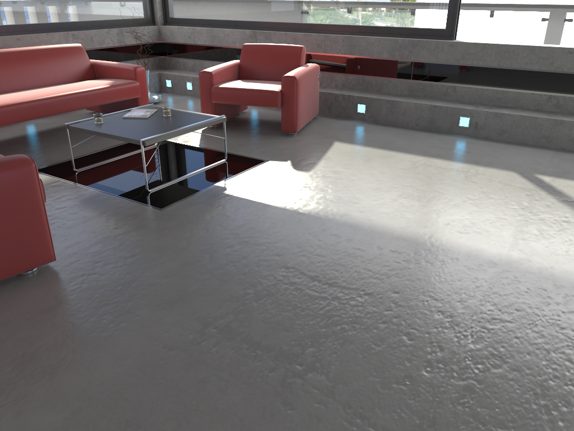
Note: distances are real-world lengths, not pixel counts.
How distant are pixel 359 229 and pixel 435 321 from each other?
1064 millimetres

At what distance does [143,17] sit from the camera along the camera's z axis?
7922 mm

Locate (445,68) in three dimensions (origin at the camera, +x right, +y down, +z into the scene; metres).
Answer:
(1.88, -1.74, 5.89)

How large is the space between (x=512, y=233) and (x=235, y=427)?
2379 mm

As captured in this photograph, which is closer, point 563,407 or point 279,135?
point 563,407

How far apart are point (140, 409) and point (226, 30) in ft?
21.2

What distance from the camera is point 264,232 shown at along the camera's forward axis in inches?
132

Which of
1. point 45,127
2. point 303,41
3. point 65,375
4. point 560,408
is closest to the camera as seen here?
point 560,408

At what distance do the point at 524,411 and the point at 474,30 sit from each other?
7208mm

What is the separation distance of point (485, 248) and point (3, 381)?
2.72 m

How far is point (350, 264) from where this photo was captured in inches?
117

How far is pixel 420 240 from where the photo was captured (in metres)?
3.26

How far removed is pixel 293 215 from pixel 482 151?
255 centimetres

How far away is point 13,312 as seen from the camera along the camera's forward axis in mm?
2504

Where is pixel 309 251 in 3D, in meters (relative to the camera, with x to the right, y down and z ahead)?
(0.14, 0.22, 3.11)

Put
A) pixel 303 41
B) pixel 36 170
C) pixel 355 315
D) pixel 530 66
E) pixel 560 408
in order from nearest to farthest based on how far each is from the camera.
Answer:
1. pixel 560 408
2. pixel 355 315
3. pixel 36 170
4. pixel 530 66
5. pixel 303 41

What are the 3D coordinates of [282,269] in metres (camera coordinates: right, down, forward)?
(-0.02, 0.31, 2.91)

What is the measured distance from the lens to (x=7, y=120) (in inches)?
182

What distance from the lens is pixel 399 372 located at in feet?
6.96

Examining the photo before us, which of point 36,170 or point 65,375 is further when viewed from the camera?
point 36,170

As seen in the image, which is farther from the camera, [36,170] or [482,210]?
[482,210]

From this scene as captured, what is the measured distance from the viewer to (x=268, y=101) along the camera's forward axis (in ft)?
17.7

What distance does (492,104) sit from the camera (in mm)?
5745
